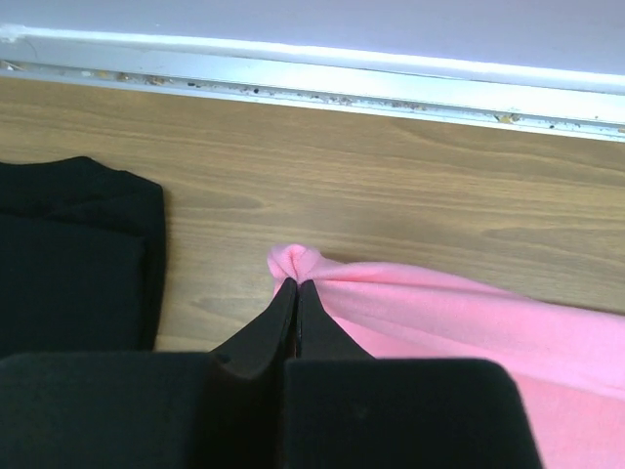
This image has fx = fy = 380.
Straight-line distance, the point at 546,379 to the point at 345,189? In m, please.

0.171

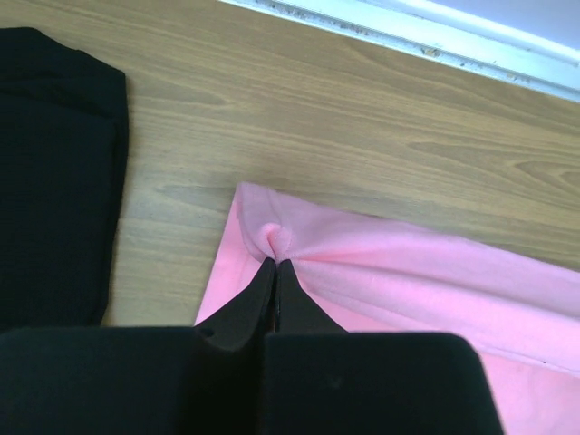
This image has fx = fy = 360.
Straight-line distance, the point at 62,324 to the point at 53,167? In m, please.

0.104

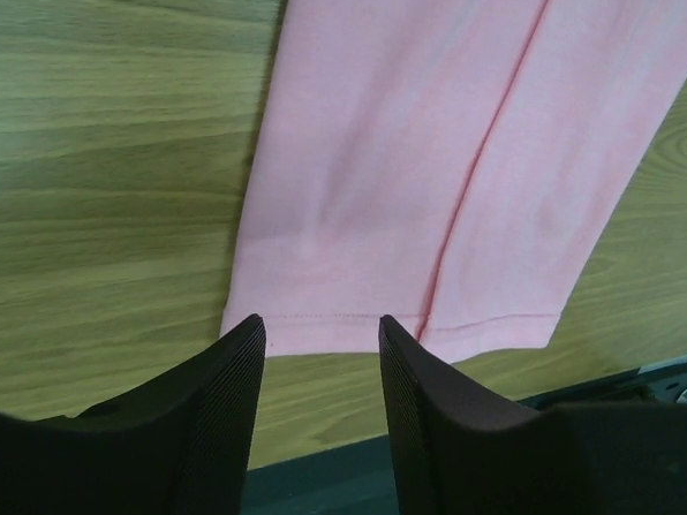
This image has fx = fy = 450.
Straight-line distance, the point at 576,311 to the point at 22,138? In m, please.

0.312

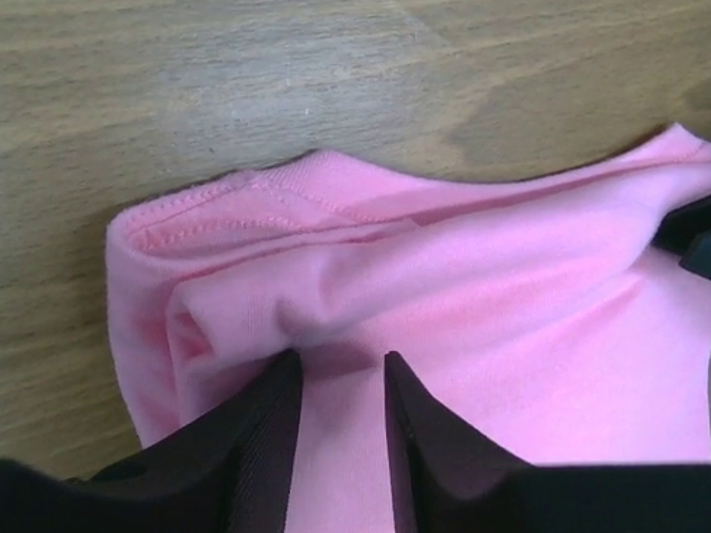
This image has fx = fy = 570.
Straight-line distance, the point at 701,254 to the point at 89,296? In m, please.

0.189

